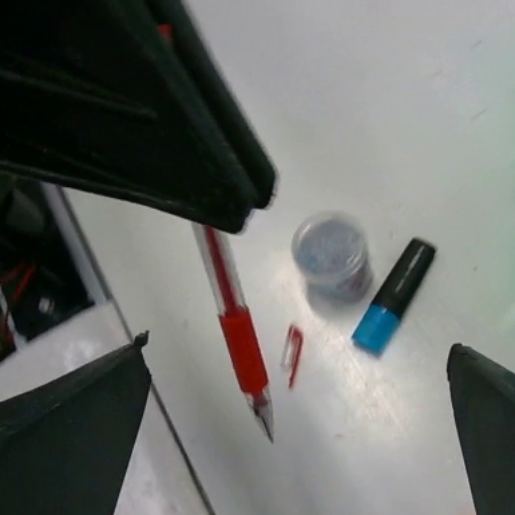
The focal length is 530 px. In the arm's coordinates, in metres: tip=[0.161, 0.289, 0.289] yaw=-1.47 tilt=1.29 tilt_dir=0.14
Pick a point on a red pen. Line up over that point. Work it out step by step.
Red pen: pixel (234, 317)
Spot straight below the gripper: (355, 460)
Gap right in the picture ≈ -0.023 m
Gap up in the picture ≈ 0.019 m
Picture right, in the arm's axes = (cos(yaw), sin(yaw)) = (cos(-1.47), sin(-1.47)) = (0.101, -0.995)
Picture up, in the arm's axes = (-sin(yaw), cos(yaw)) = (0.995, 0.101)
Move = gap right · picture right + gap up · picture up = -0.023 · (0.101, -0.995) + 0.019 · (0.995, 0.101) = (0.017, 0.025) m
Target = tip + move = (0.161, 0.289) + (0.017, 0.025) = (0.178, 0.314) m
Length of the move = √(0.017² + 0.025²) = 0.030 m
Already lined up (within 0.02 m)? 0.030 ≥ 0.02, so no
